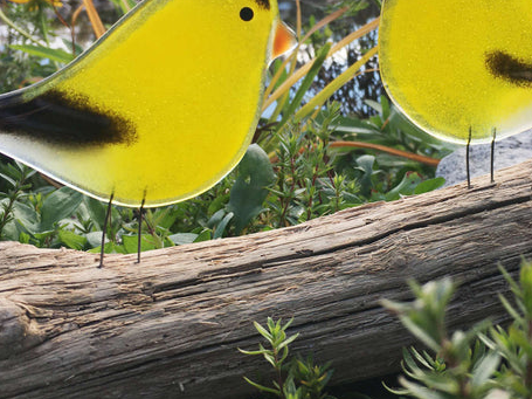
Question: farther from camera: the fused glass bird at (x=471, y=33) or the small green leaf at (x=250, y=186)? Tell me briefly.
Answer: Farther: the small green leaf

